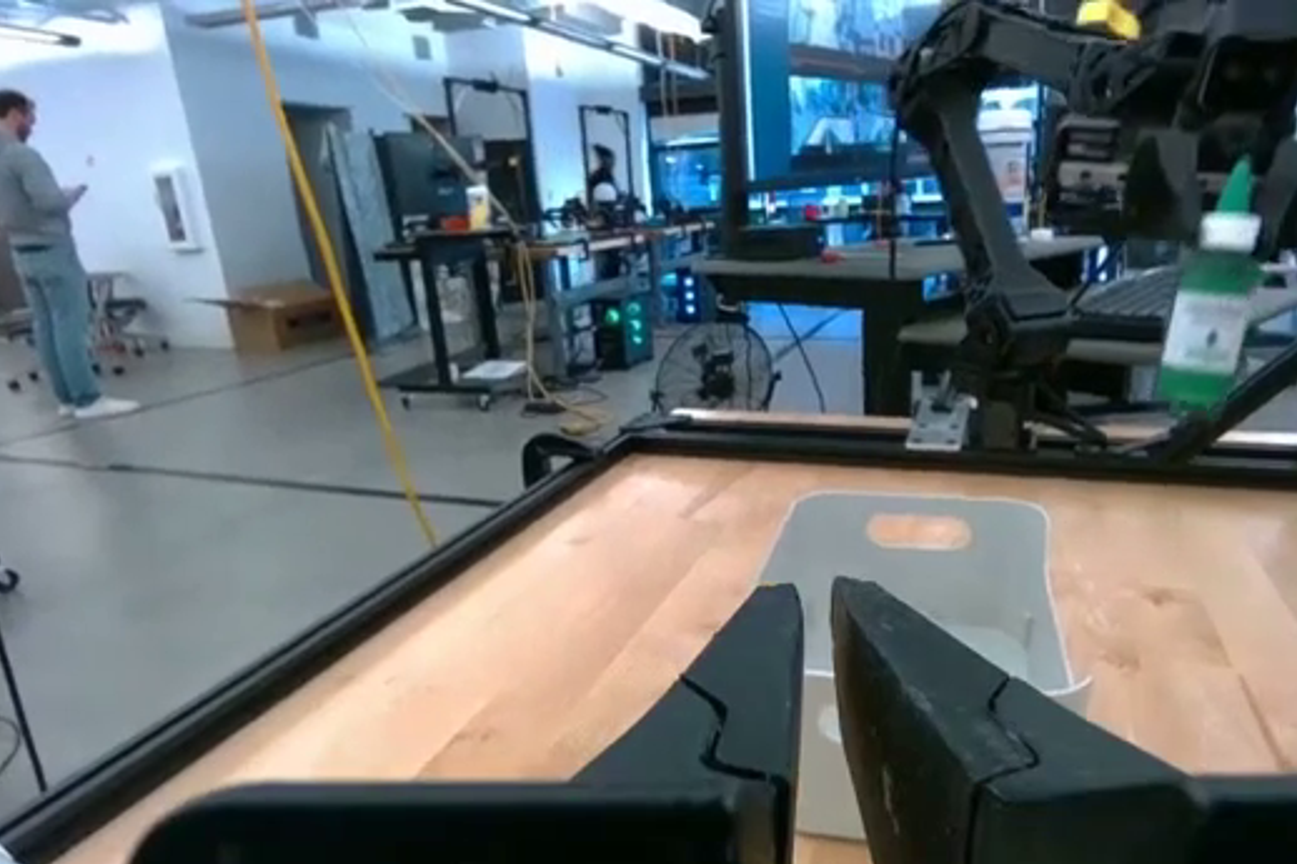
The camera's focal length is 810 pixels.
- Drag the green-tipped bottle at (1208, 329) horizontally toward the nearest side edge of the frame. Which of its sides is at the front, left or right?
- right
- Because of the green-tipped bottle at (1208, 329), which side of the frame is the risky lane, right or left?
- right
